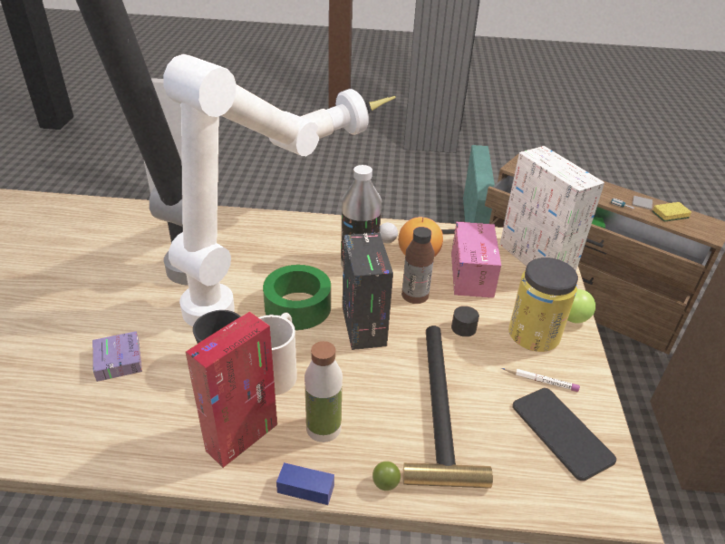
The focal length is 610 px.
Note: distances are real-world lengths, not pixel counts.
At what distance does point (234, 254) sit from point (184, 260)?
0.228 m

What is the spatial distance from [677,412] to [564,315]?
1.204 meters

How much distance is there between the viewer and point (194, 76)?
0.775 meters

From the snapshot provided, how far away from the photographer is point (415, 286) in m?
1.028

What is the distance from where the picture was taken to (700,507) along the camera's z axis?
1768 mm

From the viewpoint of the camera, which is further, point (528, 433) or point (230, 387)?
point (528, 433)

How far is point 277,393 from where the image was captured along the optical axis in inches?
34.79

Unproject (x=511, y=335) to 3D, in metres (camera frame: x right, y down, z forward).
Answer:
(0.239, 0.103, 0.986)

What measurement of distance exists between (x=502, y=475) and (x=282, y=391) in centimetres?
32.3

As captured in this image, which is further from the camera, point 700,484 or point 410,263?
point 700,484

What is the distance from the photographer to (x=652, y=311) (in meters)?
2.114

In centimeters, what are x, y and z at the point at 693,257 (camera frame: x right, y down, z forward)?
(110.6, -4.7, 205.2)

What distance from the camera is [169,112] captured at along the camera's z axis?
100.73 inches

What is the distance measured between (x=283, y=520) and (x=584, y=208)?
1191 mm

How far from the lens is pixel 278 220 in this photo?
48.66 inches

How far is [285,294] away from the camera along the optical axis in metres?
1.055

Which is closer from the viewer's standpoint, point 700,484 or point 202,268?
point 202,268
